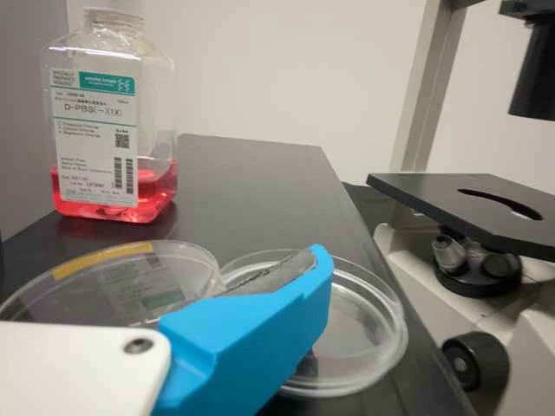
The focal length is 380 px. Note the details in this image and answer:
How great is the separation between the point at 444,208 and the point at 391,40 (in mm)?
841

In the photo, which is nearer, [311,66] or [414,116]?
[414,116]

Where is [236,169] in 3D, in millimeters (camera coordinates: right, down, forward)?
(-52, -47, 467)

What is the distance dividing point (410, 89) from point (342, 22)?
2.148ft

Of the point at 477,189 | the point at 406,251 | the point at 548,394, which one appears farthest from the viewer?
the point at 406,251

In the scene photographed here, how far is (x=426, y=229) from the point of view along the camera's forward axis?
0.432m

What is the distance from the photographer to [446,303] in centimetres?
35.1

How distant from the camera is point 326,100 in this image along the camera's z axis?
1.058m

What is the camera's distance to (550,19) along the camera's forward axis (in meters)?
0.287

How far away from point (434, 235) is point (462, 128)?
2.554 feet

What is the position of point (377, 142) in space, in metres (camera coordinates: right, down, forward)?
(0.290, -0.188, 1.101)

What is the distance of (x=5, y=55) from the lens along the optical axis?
33.1cm

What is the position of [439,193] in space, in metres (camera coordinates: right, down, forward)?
(0.151, -0.013, 0.355)

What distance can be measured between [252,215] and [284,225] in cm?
3.2

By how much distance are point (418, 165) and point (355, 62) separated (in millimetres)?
655

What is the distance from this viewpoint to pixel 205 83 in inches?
41.58

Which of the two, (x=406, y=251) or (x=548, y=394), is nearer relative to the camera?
(x=548, y=394)

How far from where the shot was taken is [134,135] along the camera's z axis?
25.8cm

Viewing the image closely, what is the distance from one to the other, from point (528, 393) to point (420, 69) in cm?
32.5

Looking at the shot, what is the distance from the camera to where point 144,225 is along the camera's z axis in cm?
28.2

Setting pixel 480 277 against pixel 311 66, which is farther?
pixel 311 66

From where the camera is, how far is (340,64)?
102.8 cm

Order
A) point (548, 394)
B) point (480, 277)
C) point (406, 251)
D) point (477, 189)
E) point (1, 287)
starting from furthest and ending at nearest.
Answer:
point (406, 251)
point (477, 189)
point (480, 277)
point (548, 394)
point (1, 287)
